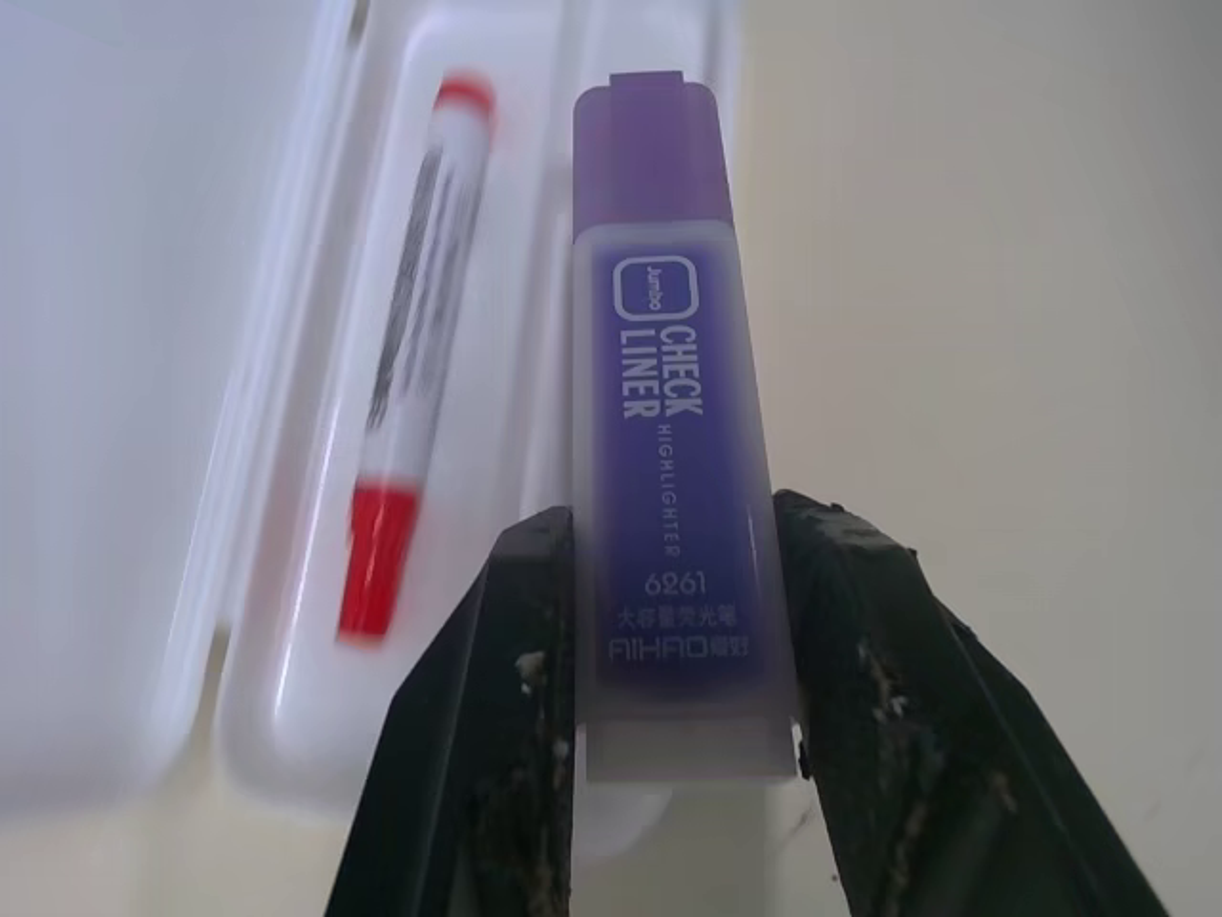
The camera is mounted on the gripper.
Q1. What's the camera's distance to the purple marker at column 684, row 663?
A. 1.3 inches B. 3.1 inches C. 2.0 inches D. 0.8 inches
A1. B.

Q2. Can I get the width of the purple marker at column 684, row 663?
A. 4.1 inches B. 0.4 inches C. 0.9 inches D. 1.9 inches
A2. C.

